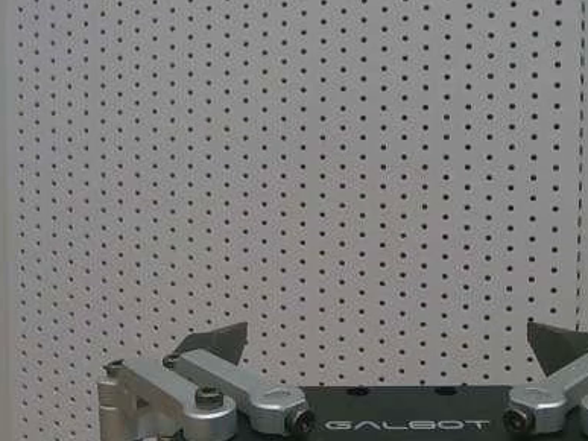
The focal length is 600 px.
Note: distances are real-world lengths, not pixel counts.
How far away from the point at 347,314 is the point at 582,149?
23.2 centimetres

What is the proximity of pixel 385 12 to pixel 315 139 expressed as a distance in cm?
11.8

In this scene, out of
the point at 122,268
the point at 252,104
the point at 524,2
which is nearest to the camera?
the point at 524,2

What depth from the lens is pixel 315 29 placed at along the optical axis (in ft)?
1.611

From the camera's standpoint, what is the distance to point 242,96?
20.19 inches

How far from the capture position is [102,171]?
55.5cm

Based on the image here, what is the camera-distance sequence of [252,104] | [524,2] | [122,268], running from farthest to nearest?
[122,268] > [252,104] > [524,2]

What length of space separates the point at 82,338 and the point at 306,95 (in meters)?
0.303

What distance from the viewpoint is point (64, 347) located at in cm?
57.8

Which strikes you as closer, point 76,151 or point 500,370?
point 500,370

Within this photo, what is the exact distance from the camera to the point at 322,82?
1.615ft

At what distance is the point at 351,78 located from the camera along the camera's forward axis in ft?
1.592

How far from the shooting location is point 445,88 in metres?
0.464

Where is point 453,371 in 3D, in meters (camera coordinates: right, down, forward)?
(0.130, 0.123, 0.479)

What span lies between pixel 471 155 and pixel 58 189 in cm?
37.1

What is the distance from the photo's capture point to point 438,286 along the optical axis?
47.8cm

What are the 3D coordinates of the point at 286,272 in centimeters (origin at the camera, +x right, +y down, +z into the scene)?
(-0.5, 4.4, 51.3)

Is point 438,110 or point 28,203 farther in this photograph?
point 28,203

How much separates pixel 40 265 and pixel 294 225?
9.72 inches

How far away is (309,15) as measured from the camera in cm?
49.1

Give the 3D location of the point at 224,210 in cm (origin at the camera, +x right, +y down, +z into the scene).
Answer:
(-5.9, -0.9, 52.5)

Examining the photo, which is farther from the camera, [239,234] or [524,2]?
[239,234]

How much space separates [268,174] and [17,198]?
0.804 ft
